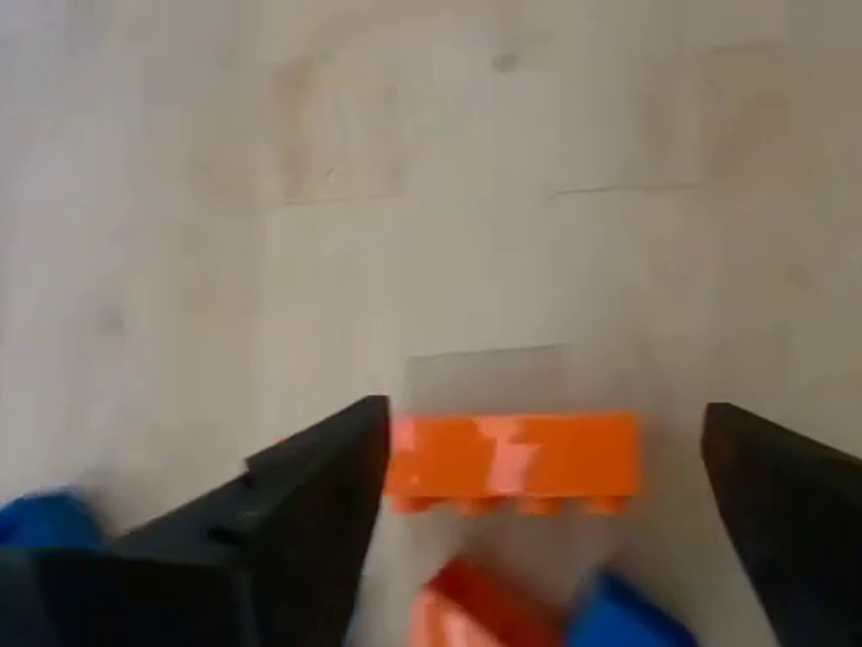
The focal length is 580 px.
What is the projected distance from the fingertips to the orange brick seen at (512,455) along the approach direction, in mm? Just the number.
23
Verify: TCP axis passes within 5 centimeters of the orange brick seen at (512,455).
Yes
